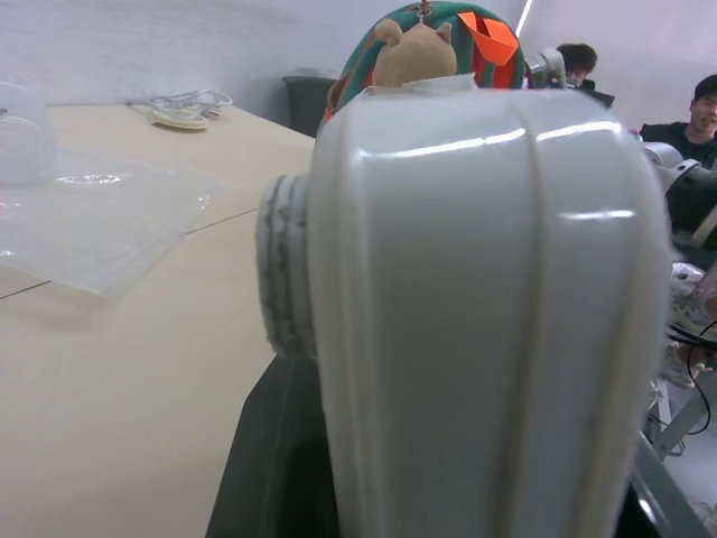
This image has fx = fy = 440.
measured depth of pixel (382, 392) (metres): 0.053
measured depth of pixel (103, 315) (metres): 0.307
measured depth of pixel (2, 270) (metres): 0.313
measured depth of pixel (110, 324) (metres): 0.302
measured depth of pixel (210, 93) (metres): 0.900
